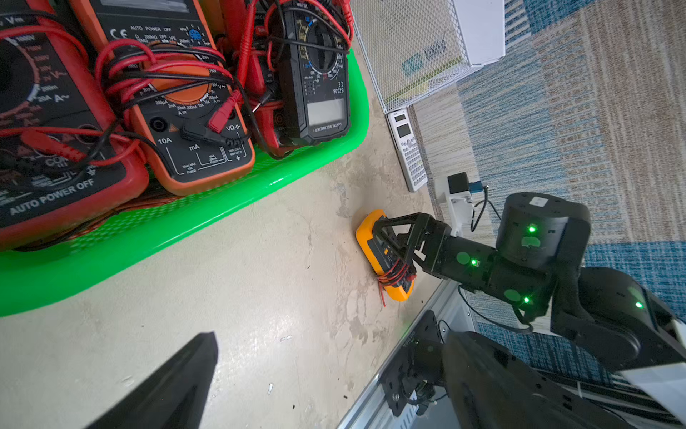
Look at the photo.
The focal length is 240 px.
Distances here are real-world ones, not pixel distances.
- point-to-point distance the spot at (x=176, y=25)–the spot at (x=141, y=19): 21mm.
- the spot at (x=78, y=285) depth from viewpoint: 120mm.
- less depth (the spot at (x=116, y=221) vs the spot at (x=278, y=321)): The spot at (x=116, y=221).
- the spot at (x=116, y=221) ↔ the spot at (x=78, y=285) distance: 63mm.
